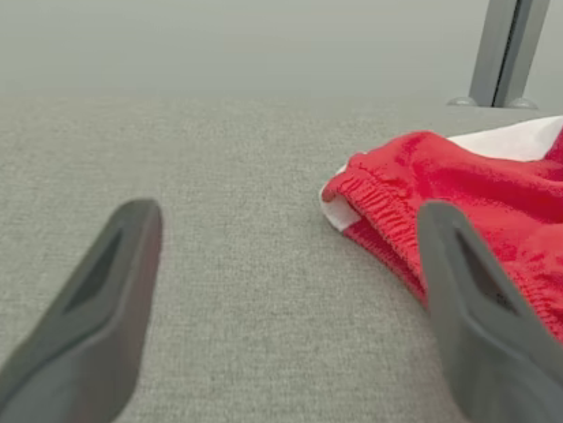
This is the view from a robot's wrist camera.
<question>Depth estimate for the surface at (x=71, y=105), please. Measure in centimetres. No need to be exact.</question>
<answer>43 centimetres from the camera.</answer>
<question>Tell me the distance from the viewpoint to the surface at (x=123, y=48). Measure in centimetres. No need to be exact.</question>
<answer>Roughly 73 centimetres from the viewpoint.</answer>
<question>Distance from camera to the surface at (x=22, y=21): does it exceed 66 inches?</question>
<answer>no</answer>
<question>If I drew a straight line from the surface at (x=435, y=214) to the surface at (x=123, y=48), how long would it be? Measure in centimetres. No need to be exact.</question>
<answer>Best guess: 68 centimetres.</answer>
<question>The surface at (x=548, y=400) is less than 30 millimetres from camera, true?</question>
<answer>no</answer>
